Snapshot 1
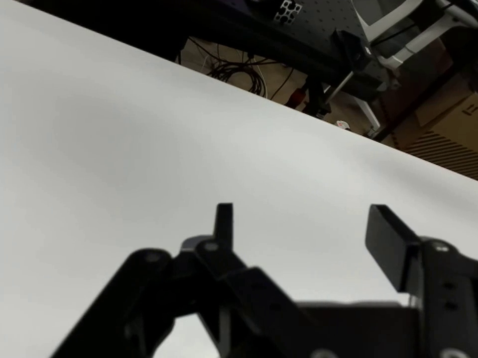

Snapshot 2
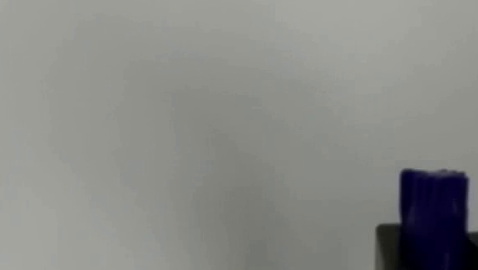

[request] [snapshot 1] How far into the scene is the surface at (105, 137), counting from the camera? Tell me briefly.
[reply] Estimated at 31.9 centimeters.
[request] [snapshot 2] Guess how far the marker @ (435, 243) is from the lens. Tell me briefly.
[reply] Roughly 14.9 centimeters from the viewpoint.
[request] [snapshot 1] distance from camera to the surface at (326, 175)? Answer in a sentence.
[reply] The camera is 43.4 centimeters from the surface at (326, 175).
